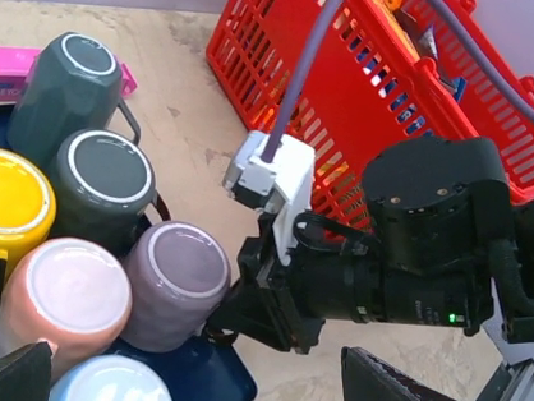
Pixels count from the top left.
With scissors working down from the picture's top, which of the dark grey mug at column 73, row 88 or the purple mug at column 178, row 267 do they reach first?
the dark grey mug

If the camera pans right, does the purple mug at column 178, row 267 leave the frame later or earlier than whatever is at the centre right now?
earlier

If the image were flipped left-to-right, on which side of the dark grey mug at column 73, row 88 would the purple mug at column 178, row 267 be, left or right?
left

